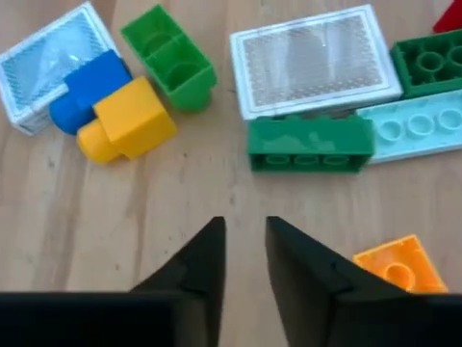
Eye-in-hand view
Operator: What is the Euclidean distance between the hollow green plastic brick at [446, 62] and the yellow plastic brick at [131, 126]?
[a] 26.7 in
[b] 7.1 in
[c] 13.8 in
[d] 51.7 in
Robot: [b] 7.1 in
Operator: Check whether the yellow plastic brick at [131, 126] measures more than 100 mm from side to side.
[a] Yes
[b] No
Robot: [b] No
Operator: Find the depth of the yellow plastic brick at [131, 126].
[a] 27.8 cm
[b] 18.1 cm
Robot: [b] 18.1 cm
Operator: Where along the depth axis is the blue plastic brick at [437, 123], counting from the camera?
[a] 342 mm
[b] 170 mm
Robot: [b] 170 mm
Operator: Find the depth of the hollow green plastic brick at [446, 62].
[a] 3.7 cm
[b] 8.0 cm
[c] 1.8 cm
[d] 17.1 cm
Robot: [d] 17.1 cm
